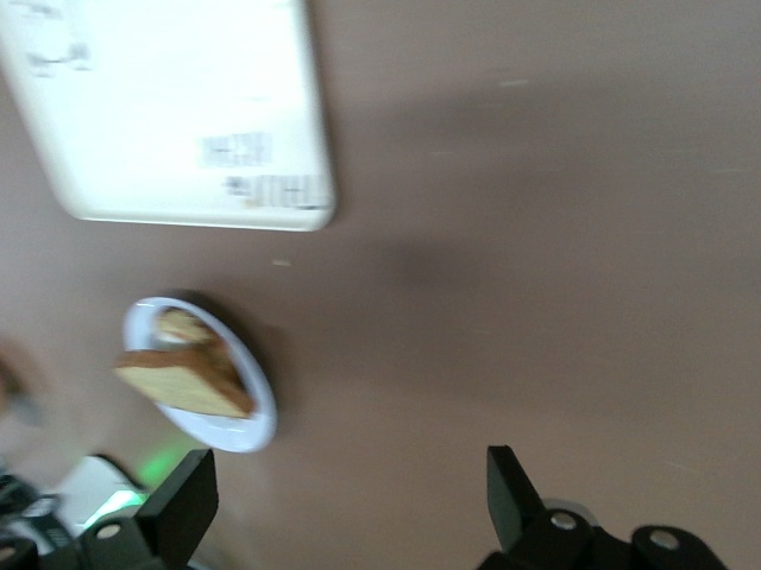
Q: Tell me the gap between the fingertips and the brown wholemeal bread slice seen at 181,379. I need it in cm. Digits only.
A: 38.1
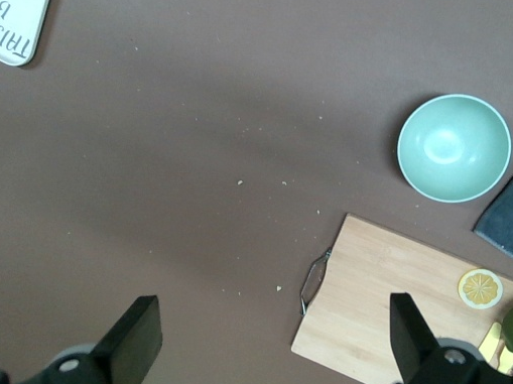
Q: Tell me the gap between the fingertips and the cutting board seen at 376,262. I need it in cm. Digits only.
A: 41.7
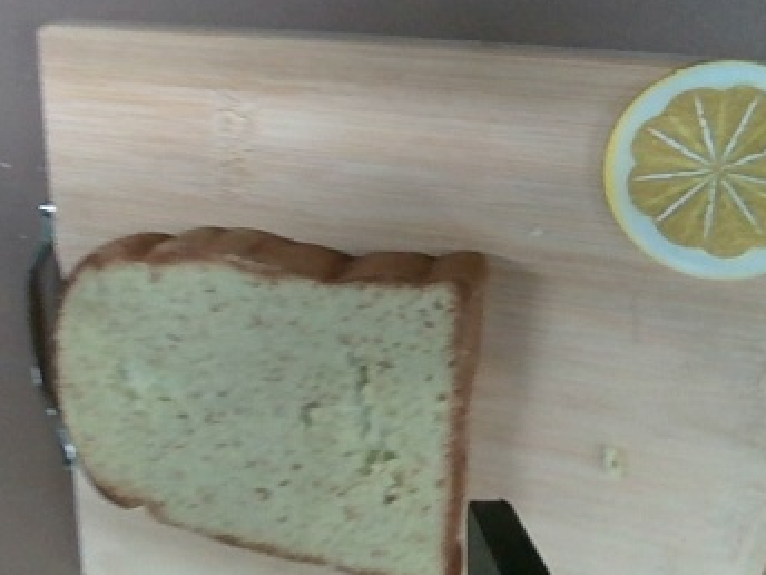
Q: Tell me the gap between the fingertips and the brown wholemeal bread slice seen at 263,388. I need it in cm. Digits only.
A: 11.4
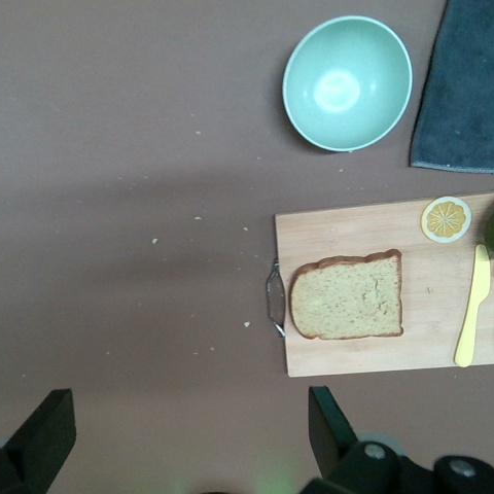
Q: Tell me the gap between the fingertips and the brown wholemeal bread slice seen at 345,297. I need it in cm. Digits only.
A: 39.7
